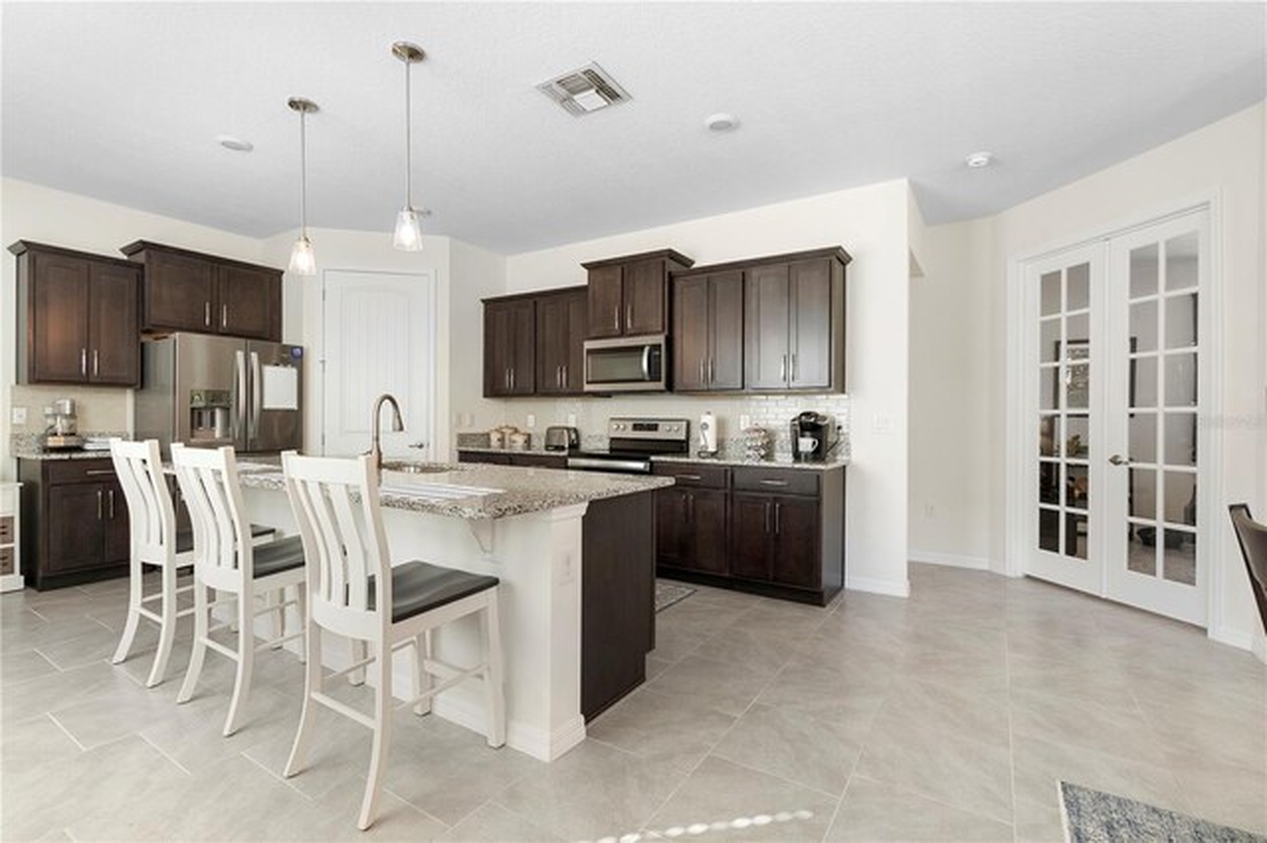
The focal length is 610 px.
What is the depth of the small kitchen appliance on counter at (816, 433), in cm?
404.3
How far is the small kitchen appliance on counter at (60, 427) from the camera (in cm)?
422.7
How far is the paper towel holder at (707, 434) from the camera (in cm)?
443.0
